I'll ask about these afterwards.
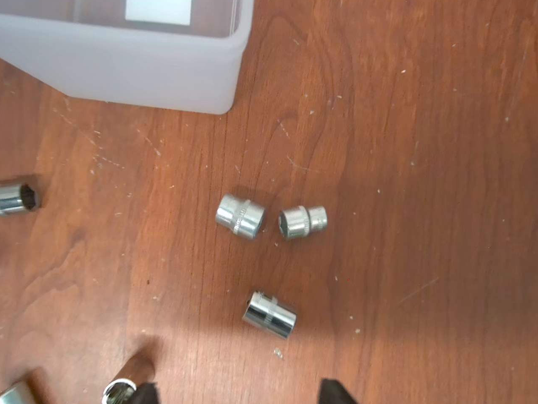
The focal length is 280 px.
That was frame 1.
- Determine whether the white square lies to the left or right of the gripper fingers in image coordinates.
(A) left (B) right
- A
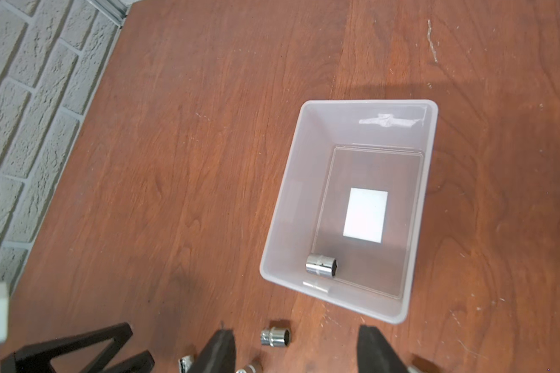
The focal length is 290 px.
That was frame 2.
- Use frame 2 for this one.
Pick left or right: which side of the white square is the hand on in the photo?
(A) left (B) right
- A
